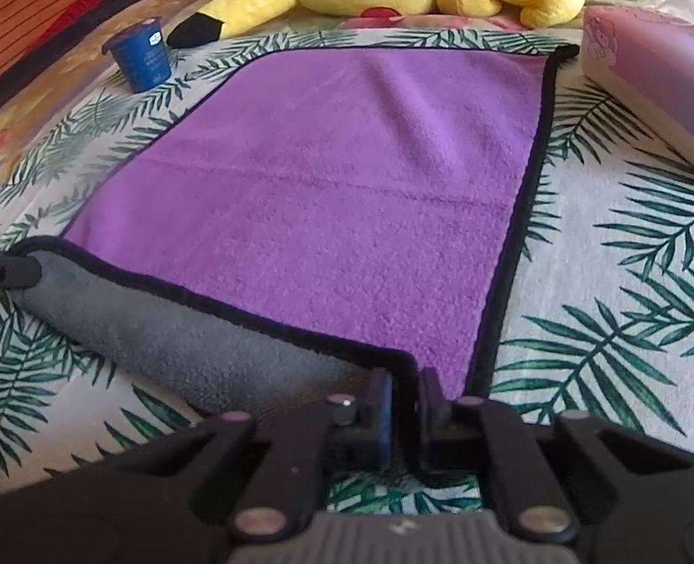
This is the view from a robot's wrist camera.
The surface at (387,155) farther than the surface at (308,281) by, in inches?
by 2 inches
Is the surface at (238,243) at a shallower depth than the surface at (666,497)?
nope
Find the distance between the surface at (308,281) and the surface at (238,243). Measure in inches.
Looks like 2 inches.
Is the surface at (372,23) less than 9 inches away from where the picture was taken?
nope
Does the camera see the surface at (179,51) from a shorter distance than the surface at (504,452)?
nope
